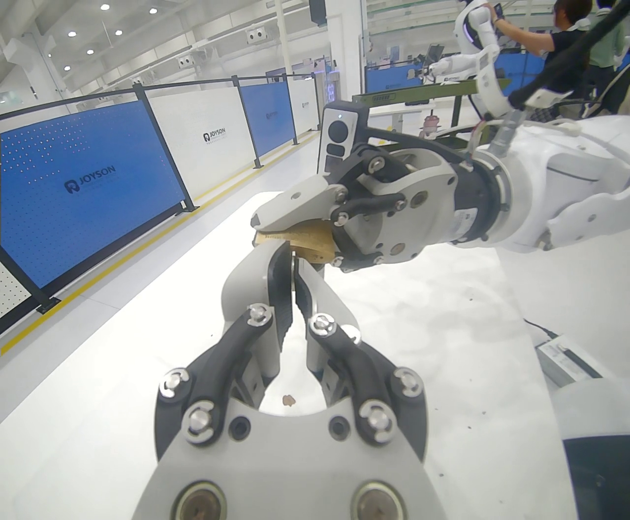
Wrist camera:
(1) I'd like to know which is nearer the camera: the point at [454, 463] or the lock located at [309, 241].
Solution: Closer: the lock located at [309, 241]
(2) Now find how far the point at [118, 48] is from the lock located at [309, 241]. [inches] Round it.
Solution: 240 inches or so.
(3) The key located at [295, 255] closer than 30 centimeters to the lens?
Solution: Yes
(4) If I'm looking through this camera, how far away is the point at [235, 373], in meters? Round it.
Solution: The point at [235, 373] sits about 0.08 meters away.
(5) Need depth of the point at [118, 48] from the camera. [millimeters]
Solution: It's 3733 millimeters away.
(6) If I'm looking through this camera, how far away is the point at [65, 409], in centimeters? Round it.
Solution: The depth is 26 centimeters.
